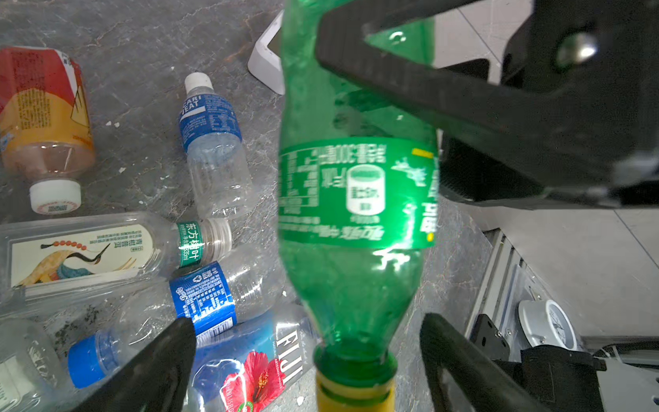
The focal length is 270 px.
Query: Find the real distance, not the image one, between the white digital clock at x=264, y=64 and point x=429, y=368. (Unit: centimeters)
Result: The segment joining the white digital clock at x=264, y=64 and point x=429, y=368 has a length of 39.1 cm.
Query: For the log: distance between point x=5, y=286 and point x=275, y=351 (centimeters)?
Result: The 3D distance between point x=5, y=286 and point x=275, y=351 comes to 18.2 cm.
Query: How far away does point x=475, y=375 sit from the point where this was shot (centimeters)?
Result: The camera sees point x=475, y=375 at a depth of 7.3 cm.
